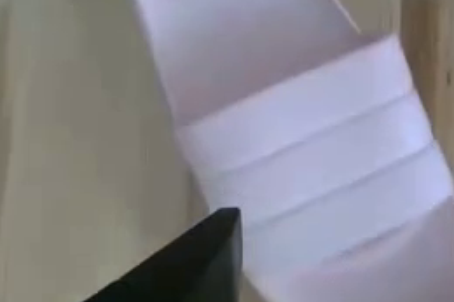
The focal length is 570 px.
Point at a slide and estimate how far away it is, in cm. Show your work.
Position in the image: (285, 151)
Opposite edges: (178, 137), (402, 50)
Apparent size = √((402 - 178)² + (137 - 50)²) = 240 px
Real size ≈ 9.3 cm
Distance from the camera = focal length · real size / apparent size = 570 · 9.3 / 240 = 22.1 cm
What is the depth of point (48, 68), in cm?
26.9
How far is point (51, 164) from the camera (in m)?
0.263
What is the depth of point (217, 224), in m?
0.096
